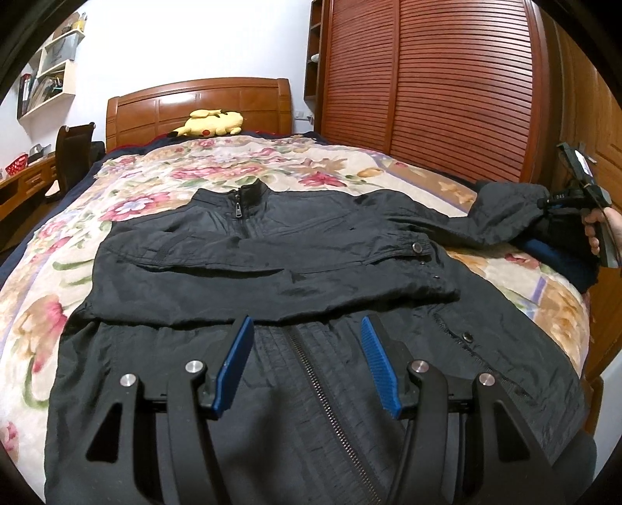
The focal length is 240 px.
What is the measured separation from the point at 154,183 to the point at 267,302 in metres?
0.702

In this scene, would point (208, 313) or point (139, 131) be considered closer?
point (208, 313)

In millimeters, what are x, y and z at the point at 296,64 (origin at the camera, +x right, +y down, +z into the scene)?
(-109, -1611, 1498)

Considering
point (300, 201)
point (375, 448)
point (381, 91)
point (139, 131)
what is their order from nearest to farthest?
point (375, 448) < point (300, 201) < point (381, 91) < point (139, 131)

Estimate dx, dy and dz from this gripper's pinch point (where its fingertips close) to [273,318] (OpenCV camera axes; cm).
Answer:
(-3.1, 1.9, 7.7)

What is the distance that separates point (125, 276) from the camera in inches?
9.22

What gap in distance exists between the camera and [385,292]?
0.229 metres

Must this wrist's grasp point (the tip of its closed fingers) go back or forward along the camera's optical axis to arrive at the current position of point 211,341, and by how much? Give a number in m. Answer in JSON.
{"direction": "forward", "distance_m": 0.053}

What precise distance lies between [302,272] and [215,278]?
98 millimetres

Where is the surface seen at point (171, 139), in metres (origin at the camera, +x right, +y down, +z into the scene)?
(-0.849, -0.734, 1.165)

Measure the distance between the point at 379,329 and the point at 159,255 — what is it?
0.289 metres

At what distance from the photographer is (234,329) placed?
10.0 cm

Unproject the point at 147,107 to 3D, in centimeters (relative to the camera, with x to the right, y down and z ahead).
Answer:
(-113.8, -106.4, 113.8)

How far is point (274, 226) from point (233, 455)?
33.4 cm

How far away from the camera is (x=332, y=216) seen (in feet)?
1.314

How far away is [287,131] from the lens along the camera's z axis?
1.698 meters

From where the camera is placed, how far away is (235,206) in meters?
0.418

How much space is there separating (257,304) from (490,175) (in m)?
0.852

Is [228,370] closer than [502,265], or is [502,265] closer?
[228,370]

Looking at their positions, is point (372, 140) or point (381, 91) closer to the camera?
point (381, 91)

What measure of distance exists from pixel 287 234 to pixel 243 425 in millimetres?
284

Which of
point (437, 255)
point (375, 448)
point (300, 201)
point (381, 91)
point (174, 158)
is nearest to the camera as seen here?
point (375, 448)

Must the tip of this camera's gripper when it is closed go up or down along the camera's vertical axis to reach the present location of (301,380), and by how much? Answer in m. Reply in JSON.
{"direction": "down", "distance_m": 0.053}

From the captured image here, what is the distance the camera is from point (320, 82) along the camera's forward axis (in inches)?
51.57

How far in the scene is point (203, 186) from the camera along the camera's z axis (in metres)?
0.605

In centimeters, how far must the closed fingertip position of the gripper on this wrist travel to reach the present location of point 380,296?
11.9

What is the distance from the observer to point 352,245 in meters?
0.311
